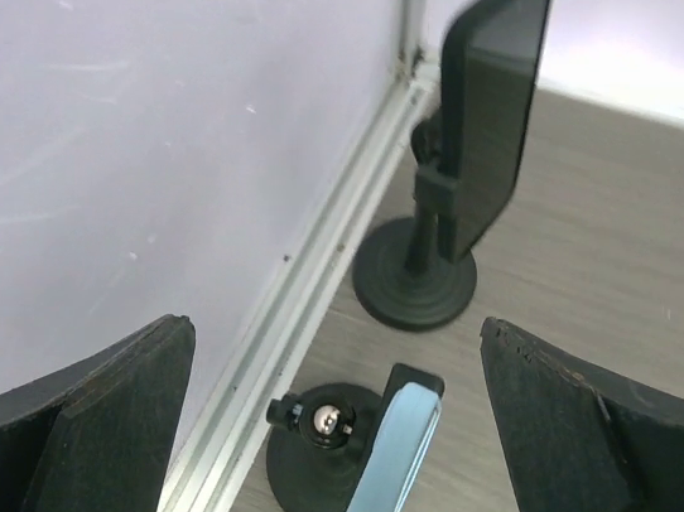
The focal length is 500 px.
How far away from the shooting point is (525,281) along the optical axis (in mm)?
453

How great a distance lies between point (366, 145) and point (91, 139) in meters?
0.37

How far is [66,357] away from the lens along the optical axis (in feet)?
0.86

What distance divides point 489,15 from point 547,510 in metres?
0.18

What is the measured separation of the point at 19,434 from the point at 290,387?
35.6 centimetres

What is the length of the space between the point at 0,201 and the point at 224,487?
0.917 feet

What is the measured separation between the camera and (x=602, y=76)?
1.855ft

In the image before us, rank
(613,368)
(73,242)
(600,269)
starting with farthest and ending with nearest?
(600,269)
(613,368)
(73,242)

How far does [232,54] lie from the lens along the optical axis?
0.31 meters

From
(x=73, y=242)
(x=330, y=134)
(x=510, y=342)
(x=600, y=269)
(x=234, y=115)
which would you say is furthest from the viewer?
(x=330, y=134)

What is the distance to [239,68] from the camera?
0.32m

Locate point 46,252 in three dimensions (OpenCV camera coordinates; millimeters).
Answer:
(-135, -1, 226)

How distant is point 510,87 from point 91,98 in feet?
0.63

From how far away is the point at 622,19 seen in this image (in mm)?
511

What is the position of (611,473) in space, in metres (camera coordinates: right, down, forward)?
(0.044, 0.036, 0.079)

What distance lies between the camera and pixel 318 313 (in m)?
0.45

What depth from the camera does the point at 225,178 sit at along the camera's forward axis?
34.9cm

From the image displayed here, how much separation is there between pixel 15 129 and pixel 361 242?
0.31m

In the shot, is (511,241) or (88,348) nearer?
(88,348)

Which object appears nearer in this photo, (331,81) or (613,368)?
(613,368)

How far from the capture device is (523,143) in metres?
0.29

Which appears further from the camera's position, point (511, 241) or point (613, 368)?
point (511, 241)

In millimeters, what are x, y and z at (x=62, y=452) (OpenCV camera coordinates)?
(-46, 32, 80)
